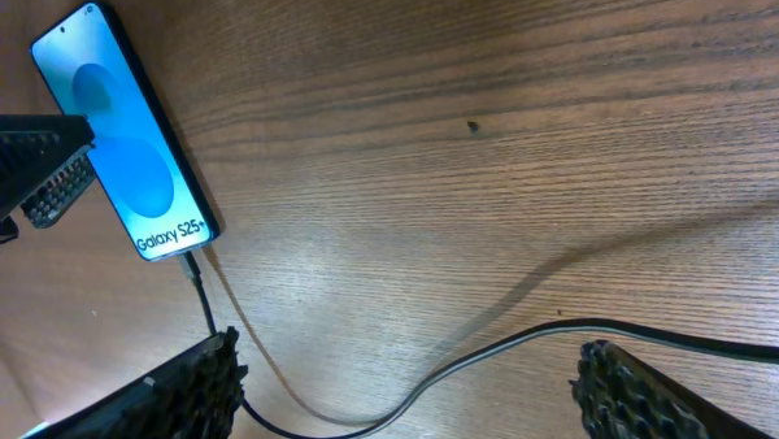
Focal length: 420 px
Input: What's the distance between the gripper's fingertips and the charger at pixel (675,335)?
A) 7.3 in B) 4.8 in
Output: B)
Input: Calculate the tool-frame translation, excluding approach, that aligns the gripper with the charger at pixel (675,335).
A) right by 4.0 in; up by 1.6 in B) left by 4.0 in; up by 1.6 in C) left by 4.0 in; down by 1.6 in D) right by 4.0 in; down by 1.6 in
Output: D)
